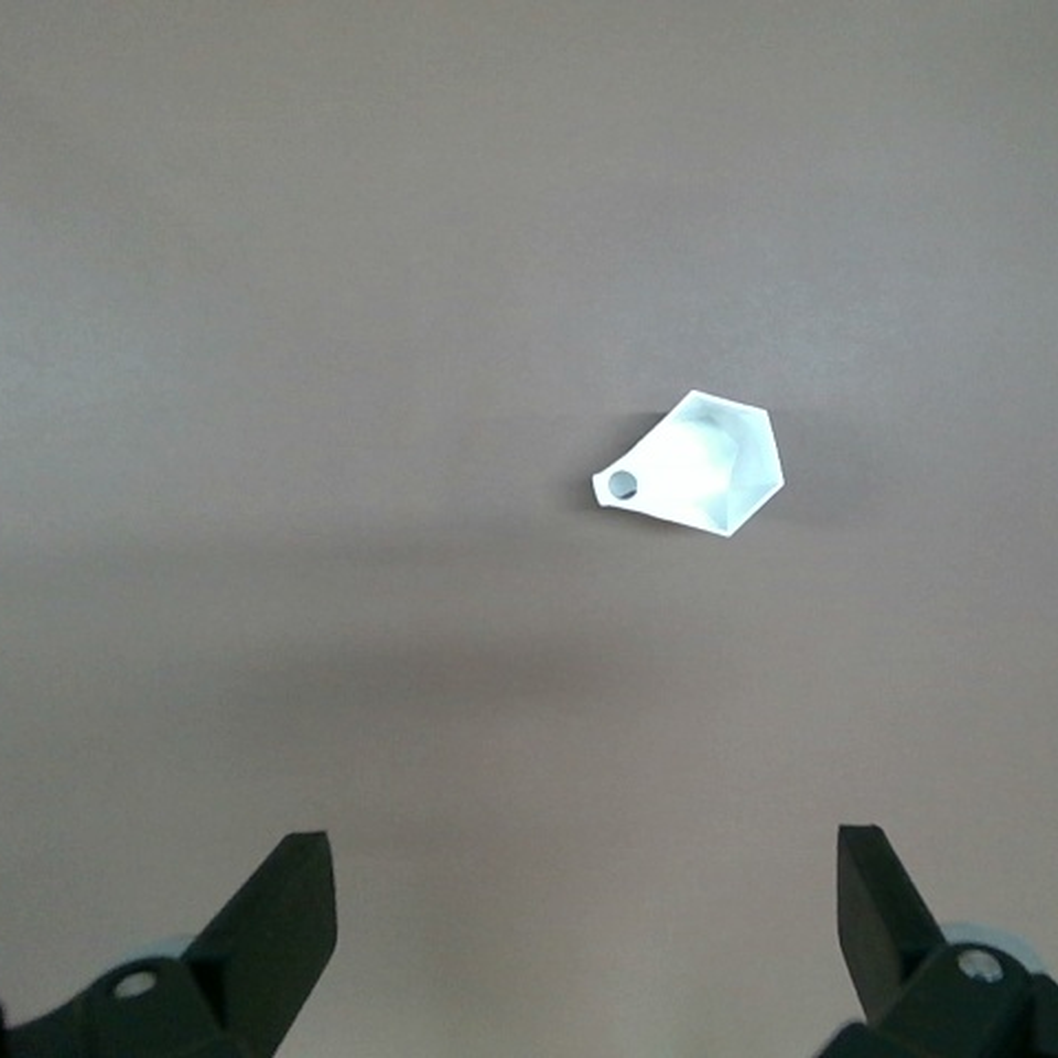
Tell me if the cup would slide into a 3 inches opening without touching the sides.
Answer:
no
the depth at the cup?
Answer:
Depth: 21.5 inches.
